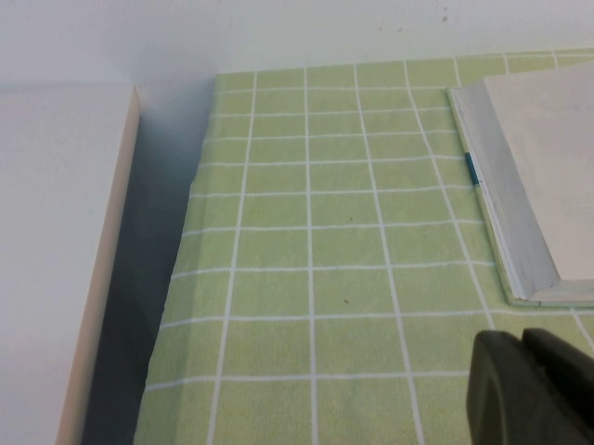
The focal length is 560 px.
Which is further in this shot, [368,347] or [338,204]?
[338,204]

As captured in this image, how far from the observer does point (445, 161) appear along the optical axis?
1.419 feet

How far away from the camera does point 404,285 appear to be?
32.7cm

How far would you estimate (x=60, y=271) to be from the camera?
36.0 centimetres

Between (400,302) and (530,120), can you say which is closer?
(400,302)

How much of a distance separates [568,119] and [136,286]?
1.821 feet

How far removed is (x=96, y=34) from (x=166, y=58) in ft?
0.218

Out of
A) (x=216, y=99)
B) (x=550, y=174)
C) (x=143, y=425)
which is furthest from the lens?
(x=216, y=99)

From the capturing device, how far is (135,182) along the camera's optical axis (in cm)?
65.2

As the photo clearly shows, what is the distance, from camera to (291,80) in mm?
557

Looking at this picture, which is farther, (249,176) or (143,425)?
(249,176)

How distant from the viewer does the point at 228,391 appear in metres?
0.275

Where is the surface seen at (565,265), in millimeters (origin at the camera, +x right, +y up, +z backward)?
(157, -21, -325)

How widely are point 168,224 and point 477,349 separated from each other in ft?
2.028

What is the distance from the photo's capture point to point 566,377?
0.090 metres

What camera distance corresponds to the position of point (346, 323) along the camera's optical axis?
307 mm

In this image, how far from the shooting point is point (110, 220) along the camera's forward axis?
0.412 m

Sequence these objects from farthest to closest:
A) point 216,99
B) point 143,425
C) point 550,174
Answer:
point 216,99 → point 550,174 → point 143,425

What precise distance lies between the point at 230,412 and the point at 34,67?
0.439 m

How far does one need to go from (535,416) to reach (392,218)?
0.305 meters

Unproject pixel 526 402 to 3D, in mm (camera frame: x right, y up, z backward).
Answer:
(34, -25, -82)

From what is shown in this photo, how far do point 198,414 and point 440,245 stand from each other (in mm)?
181

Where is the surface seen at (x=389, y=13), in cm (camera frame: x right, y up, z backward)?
(9.2, 20.9, -54.3)
